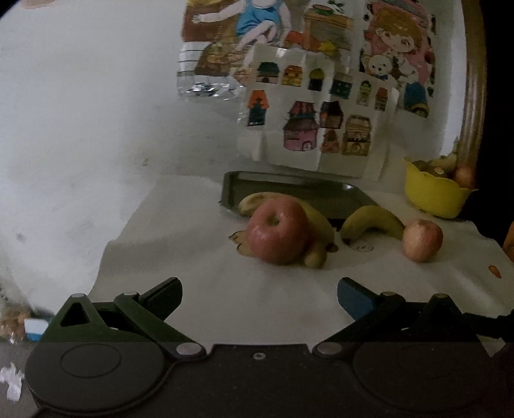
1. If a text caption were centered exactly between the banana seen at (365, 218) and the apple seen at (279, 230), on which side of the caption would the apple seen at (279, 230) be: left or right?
Left
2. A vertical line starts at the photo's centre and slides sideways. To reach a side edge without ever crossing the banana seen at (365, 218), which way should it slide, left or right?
Left
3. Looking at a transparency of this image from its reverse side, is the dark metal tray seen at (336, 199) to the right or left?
Left
